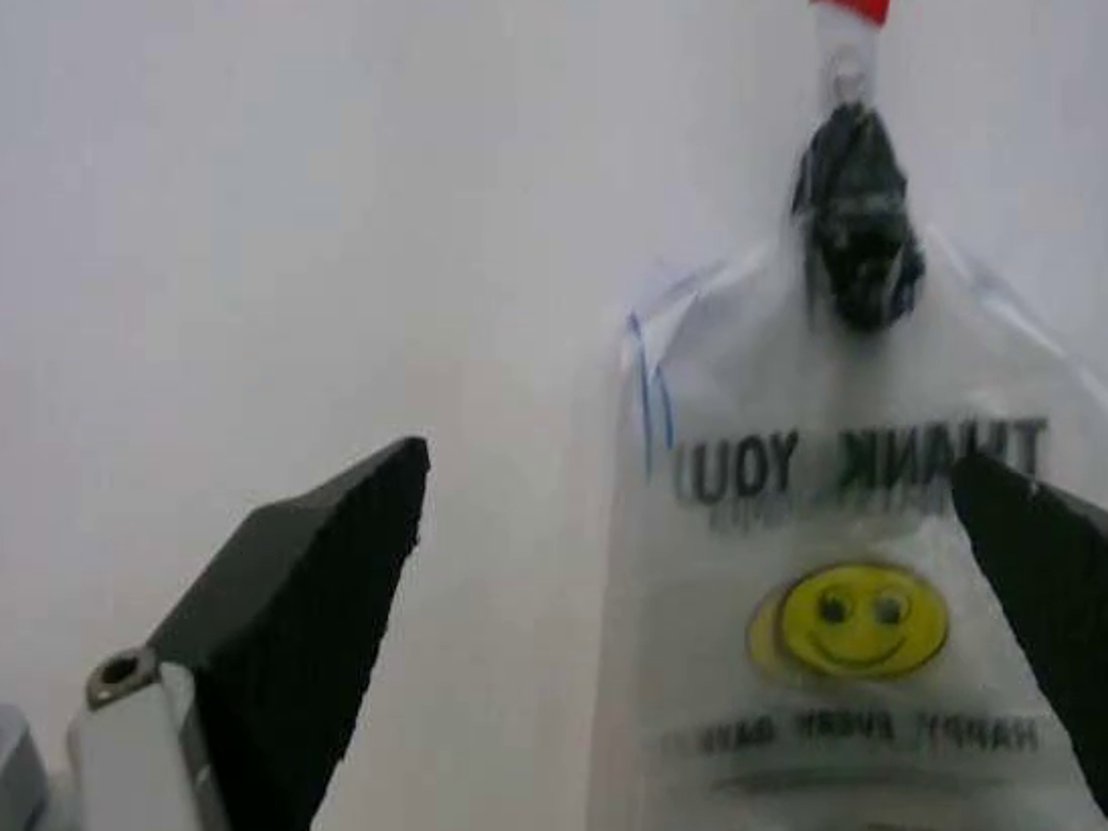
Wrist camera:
The range from the camera to the bag at pixel <825, 720> is 44.9 cm.
A ruler laid along the yellow smiley at pixel <854, 619> would read about 13.1 cm.
In this image, the depth of the yellow smiley at pixel <854, 619> is roughly 44.3 cm.
